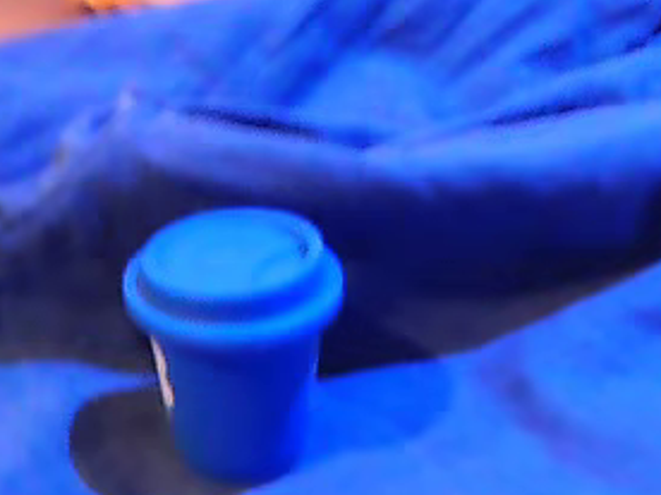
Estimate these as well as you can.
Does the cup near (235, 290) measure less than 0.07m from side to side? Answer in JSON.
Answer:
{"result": true}
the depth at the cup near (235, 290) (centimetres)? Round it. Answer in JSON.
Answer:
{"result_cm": 17}
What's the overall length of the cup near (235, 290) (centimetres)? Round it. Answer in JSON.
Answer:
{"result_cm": 5}
